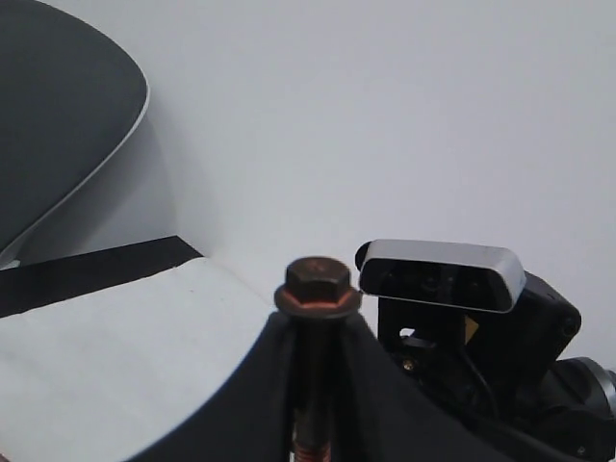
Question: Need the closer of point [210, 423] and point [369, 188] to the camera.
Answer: point [210, 423]

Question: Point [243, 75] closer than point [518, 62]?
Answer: no

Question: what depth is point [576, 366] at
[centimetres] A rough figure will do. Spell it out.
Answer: thirty centimetres

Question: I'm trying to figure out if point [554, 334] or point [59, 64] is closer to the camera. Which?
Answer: point [554, 334]

